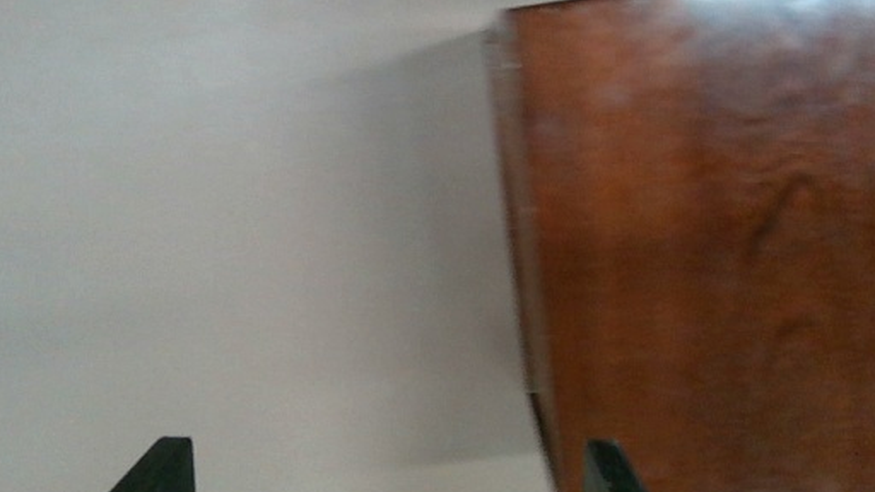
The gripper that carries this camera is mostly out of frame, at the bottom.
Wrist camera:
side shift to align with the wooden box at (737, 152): right by 18.6 centimetres
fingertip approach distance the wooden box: 22.2 centimetres
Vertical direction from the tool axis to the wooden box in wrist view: up
